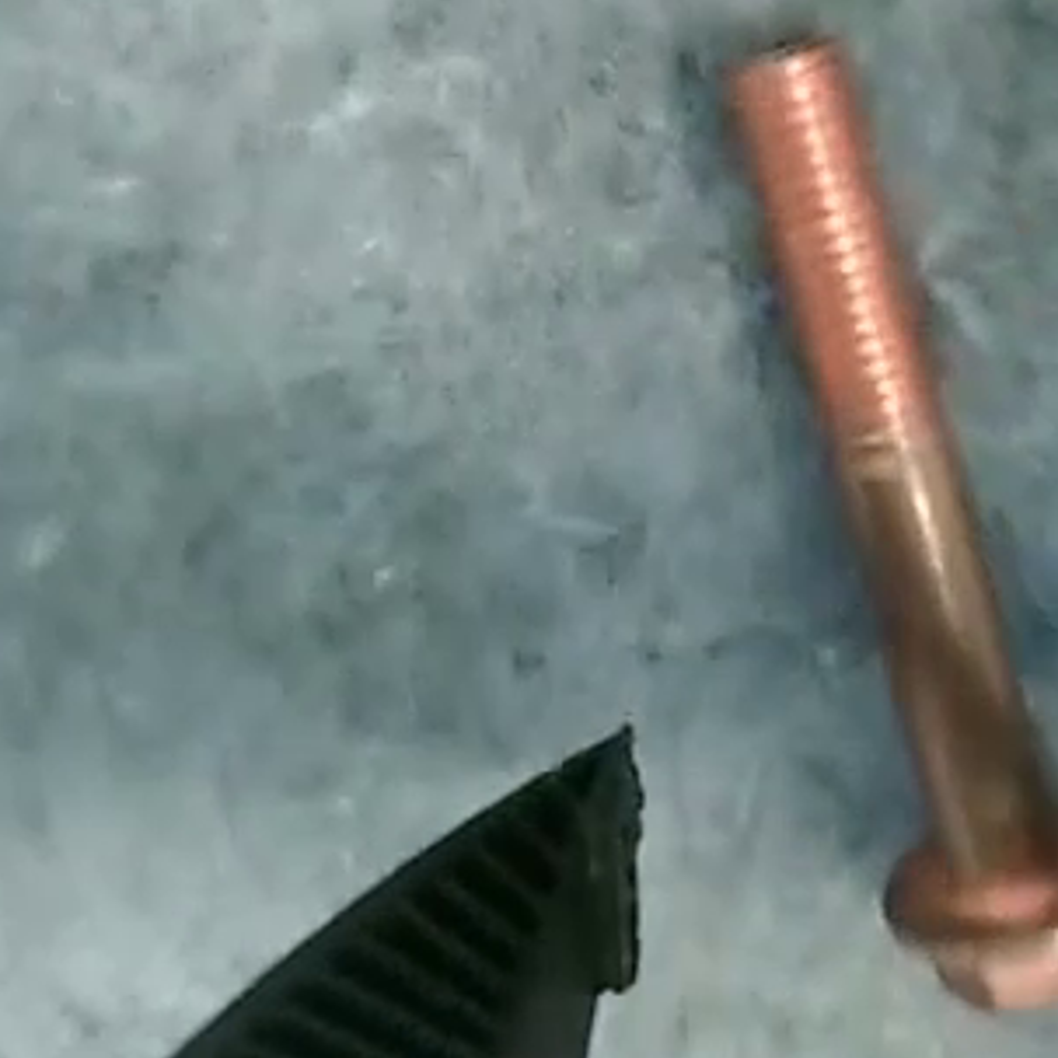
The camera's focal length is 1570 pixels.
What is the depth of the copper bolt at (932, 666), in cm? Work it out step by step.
Real span: about 7.3 cm
Edges: (727, 103), (1055, 1002)
Span in the image = sqrt((1055 - 727)^2 + (1002 - 103)^2) = 957 px
Depth = focal length * real span / span in the image = 1570 * 7.3 / 957 = 12.0 cm
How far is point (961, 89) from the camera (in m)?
0.115
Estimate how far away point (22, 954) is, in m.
0.142
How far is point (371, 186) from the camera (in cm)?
11.9
